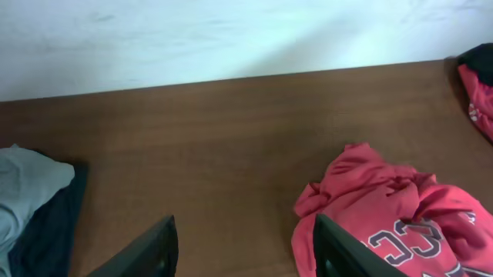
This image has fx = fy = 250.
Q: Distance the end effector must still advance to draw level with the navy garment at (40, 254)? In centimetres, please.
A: Looks like 17.3 cm.
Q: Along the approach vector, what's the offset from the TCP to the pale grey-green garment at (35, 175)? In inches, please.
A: 9.3 in in the pointing direction.
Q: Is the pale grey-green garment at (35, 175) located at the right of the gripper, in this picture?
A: Nope.
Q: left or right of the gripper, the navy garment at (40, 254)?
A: The answer is left.
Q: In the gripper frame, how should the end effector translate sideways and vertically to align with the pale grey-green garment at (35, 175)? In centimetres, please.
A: Move the gripper 31.6 cm left and 13.9 cm down.
